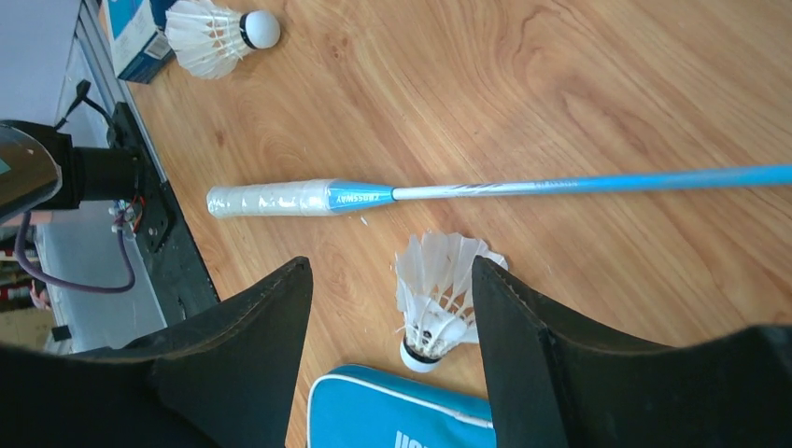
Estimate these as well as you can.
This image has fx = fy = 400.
Q: Would pushing the white racket handle away from the white shuttlecock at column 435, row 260 send it rightward in this image? Answer in JSON.
A: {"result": "no"}
Q: Would nudging the white racket handle rightward in the camera's view give it more room from the white shuttlecock? Answer in JSON.
A: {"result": "no"}
Q: If this photo were flipped top-to-bottom, on which side of centre would the blue-and-white box at column 141, row 51 be: right or left? Answer in JSON.
A: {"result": "left"}
